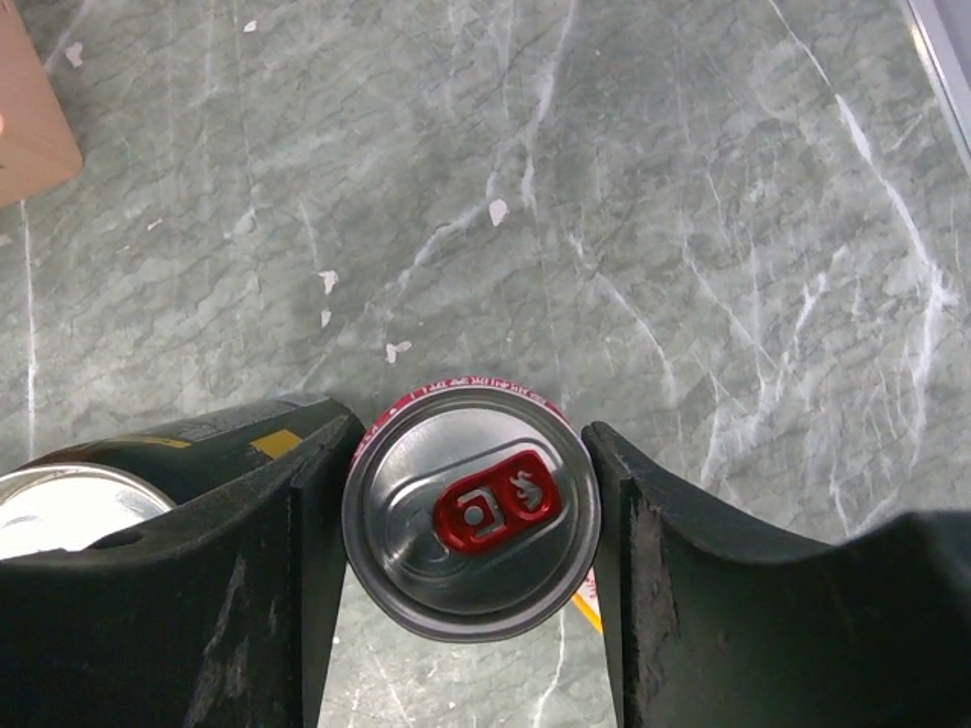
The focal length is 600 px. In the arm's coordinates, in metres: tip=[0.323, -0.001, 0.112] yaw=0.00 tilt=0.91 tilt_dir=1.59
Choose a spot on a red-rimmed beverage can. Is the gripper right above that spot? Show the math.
Red-rimmed beverage can: pixel (471, 514)
Spot straight below the gripper: (484, 427)
Error right in the image ≈ -0.001 m
Error up in the image ≈ -0.014 m
Image right, in the arm's axes = (cos(yaw), sin(yaw)) = (cos(0.00), sin(0.00)) = (1.000, 0.000)
Image up, in the arm's axes = (-sin(yaw), cos(yaw)) = (0.000, 1.000)
Move = error right × image right + error up × image up = -0.001 × (1.000, 0.000) + (-0.014) × (0.000, 1.000) = (-0.001, -0.014) m
New position = tip + move = (0.323, -0.001) + (-0.001, -0.014) = (0.322, -0.015) m
Length of the move = √((-0.001)² + (-0.014)²) = 0.014 m
Lined up (within 0.02 m)? 0.014 < 0.02, so yes
